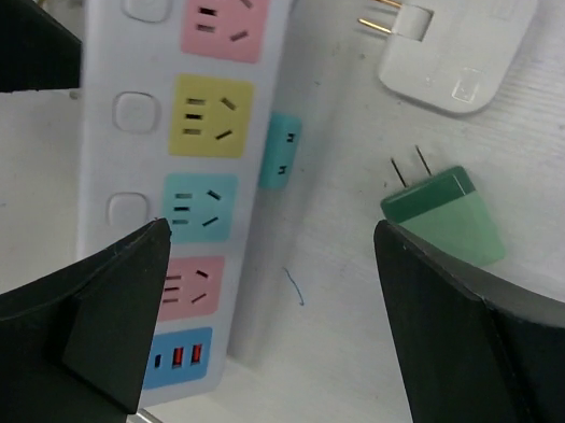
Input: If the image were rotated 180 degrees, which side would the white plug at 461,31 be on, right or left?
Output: left
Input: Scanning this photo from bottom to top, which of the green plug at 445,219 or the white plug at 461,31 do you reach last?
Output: the white plug
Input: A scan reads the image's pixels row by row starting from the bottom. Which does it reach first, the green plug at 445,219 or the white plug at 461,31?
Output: the green plug
